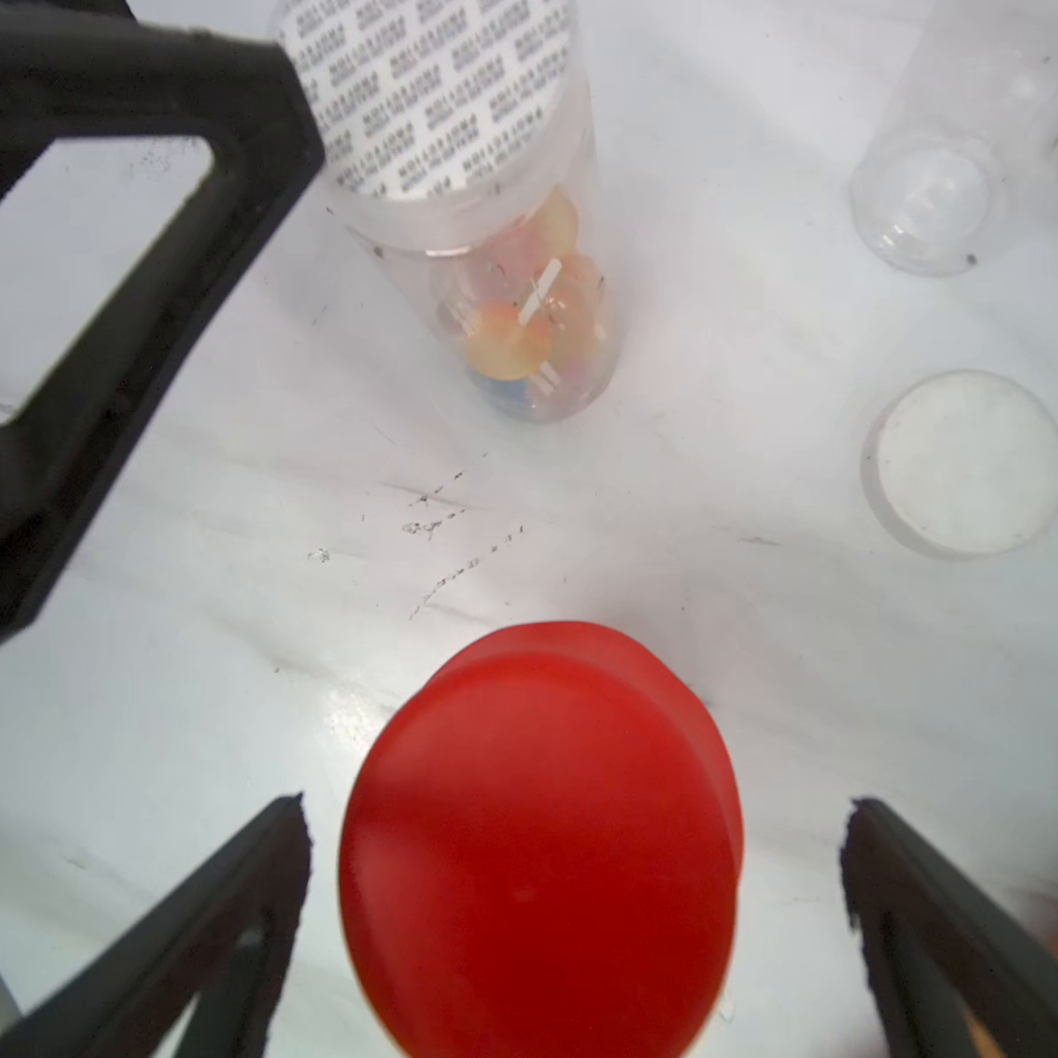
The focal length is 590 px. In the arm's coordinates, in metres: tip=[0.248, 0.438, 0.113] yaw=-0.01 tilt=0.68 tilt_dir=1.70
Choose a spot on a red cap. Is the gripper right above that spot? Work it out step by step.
Red cap: pixel (540, 860)
Going straight down, the gripper lands at: (579, 844)
Gap right in the image ~ -0.006 m
Gap up in the image ~ 0.000 m
Image right, in the arm's axes = (cos(yaw), sin(yaw)) = (cos(-0.01), sin(-0.01)) = (1.000, -0.010)
Image up, in the arm's axes = (-sin(yaw), cos(yaw)) = (0.010, 1.000)
Move = gap right * image right + gap up * image up = -0.006 * (1.000, -0.010) + 0.000 * (0.010, 1.000) = (-0.006, 0.000) m
Target = tip + move = (0.248, 0.438) + (-0.006, 0.000) = (0.242, 0.438) m
Distance to move = sqrt((-0.006)**2 + 0.000**2) = 0.006 m
Lined up (within 0.02 m)? 0.006 < 0.02, so yes
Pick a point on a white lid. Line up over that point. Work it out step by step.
White lid: pixel (968, 462)
Going straight down, the gripper lands at: (579, 844)
Gap right in the image ~ 0.110 m
Gap up in the image ~ 0.082 m
Image right, in the arm's axes = (cos(yaw), sin(yaw)) = (cos(-0.01), sin(-0.01)) = (1.000, -0.010)
Image up, in the arm's axes = (-sin(yaw), cos(yaw)) = (0.010, 1.000)
Move = gap right * image right + gap up * image up = 0.110 * (1.000, -0.010) + 0.082 * (0.010, 1.000) = (0.111, 0.081) m
Target = tip + move = (0.248, 0.438) + (0.111, 0.081) = (0.359, 0.519) m
Distance to move = sqrt(0.111**2 + 0.081**2) = 0.137 m
Lined up already (within 0.02 m)? 0.137 >= 0.02, so no
